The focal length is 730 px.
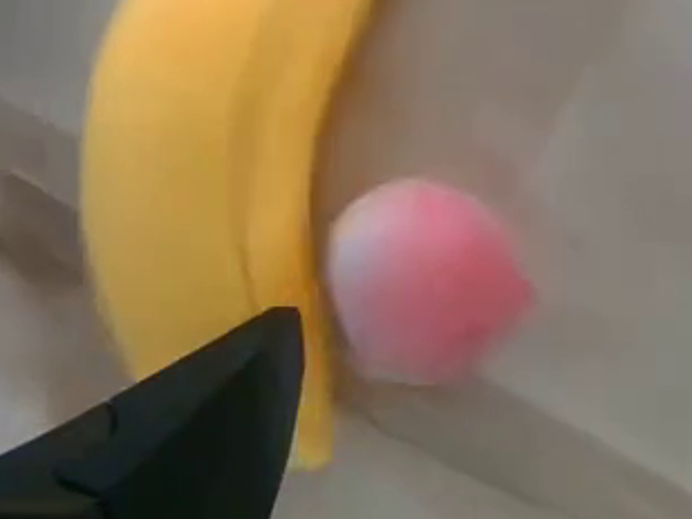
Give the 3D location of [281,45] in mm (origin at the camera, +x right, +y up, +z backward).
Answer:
(-9, 31, -108)

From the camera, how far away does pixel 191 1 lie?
0.350ft

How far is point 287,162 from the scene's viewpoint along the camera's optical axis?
0.377 feet

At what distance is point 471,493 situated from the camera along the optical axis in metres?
0.139

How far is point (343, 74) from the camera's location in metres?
0.127

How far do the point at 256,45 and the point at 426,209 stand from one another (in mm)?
34

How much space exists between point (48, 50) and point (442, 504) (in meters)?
0.112

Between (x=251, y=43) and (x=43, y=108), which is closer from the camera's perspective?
(x=251, y=43)

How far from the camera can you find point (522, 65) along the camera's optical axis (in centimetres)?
11.8

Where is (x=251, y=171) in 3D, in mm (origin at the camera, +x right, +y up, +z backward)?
(-14, 13, -113)

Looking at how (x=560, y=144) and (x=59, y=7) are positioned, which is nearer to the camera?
(x=560, y=144)

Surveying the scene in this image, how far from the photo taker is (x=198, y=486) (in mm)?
75

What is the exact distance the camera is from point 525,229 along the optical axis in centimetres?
12.4

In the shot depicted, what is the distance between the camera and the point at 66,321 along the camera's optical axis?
0.510ft

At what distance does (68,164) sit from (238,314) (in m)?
0.053

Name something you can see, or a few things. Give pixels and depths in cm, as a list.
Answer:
- pink fruit (426, 282): 10.5 cm

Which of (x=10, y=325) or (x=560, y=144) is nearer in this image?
(x=560, y=144)

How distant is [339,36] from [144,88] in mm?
30
